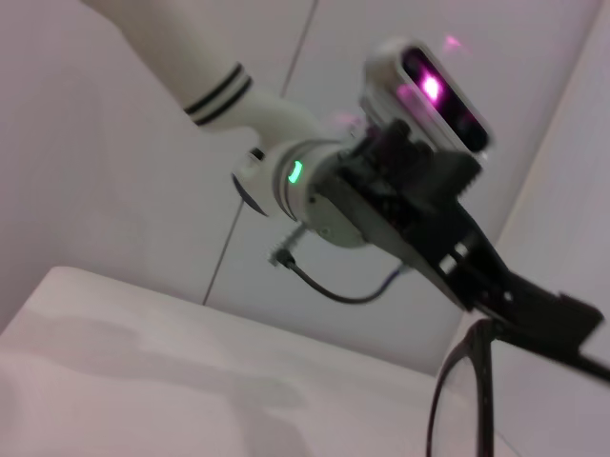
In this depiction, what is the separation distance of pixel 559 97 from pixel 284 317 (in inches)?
21.23

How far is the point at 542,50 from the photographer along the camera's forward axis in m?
0.86

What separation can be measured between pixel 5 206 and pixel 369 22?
0.53 metres

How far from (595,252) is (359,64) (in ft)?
1.35

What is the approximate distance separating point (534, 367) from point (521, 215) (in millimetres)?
236

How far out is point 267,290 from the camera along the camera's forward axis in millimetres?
853

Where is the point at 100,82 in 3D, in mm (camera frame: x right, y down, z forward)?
(-260, -182, 718)

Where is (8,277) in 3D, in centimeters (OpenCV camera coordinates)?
(-39.0, 6.1, 75.0)

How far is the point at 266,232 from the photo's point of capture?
2.731 ft

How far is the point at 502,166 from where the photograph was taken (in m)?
0.92

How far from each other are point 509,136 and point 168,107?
0.52m

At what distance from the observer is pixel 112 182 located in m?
0.76

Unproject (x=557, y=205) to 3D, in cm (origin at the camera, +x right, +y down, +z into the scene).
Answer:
(36.7, -3.7, 87.0)

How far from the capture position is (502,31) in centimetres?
83.1

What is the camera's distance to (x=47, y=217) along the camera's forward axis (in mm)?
748

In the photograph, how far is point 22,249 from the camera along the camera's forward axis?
74.9cm

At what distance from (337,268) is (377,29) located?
0.35m

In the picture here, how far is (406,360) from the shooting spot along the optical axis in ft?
3.16
